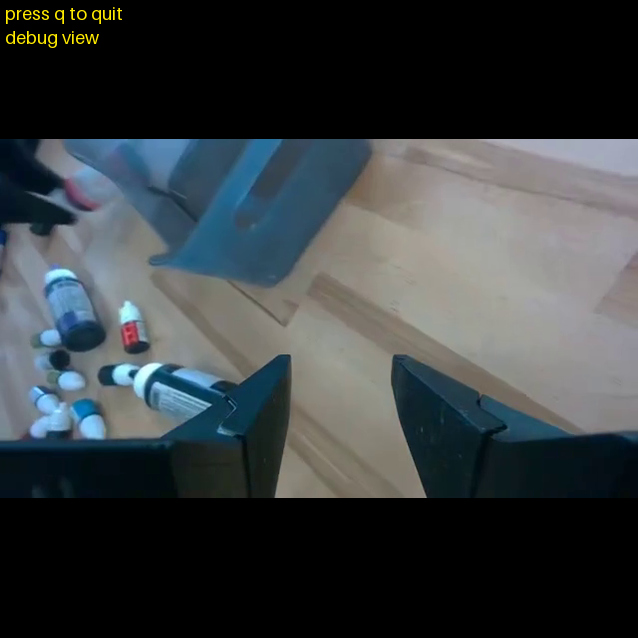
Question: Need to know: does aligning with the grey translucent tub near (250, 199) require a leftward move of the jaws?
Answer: yes

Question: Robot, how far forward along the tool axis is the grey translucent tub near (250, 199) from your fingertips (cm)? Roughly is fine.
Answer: 6 cm

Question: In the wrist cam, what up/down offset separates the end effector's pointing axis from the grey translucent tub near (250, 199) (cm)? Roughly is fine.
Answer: up: 5 cm

